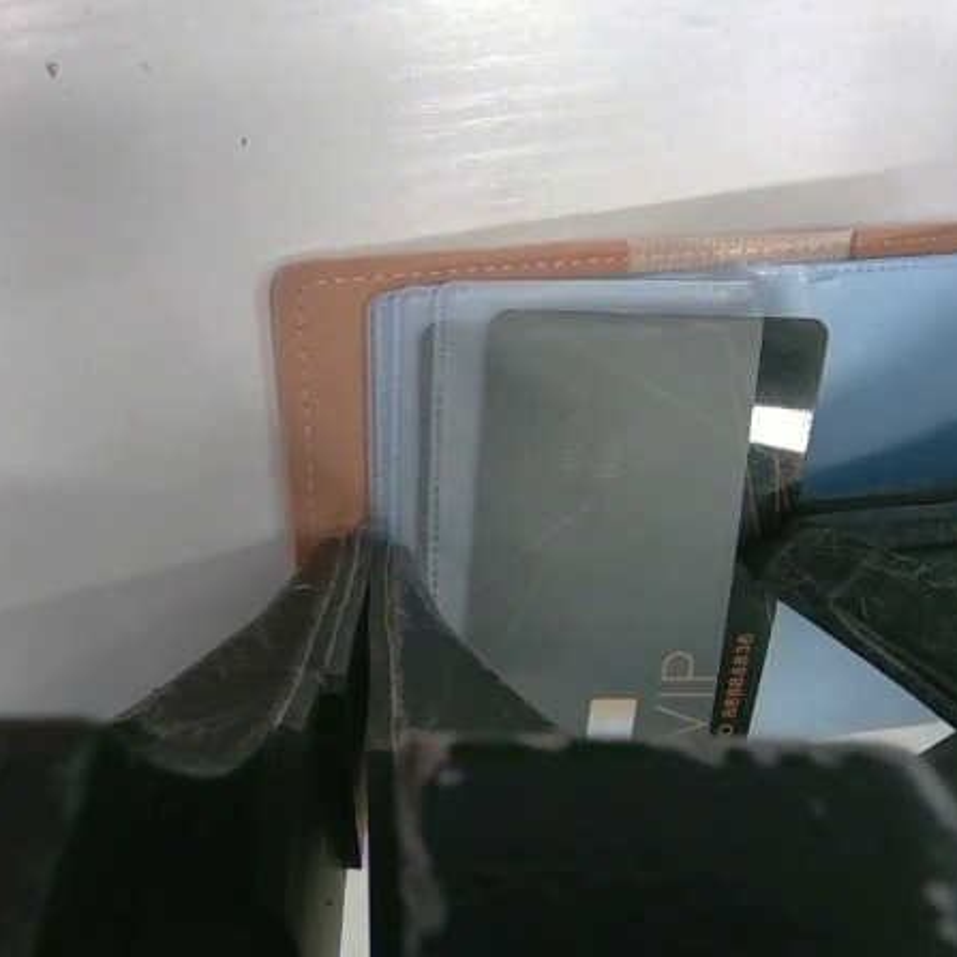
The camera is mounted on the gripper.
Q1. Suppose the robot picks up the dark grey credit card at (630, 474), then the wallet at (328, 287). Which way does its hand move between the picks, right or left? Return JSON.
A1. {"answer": "left"}

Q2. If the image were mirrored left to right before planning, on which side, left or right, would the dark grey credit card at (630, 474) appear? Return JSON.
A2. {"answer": "left"}

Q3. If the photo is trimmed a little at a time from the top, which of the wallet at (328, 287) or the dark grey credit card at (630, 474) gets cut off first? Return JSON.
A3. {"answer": "the wallet"}

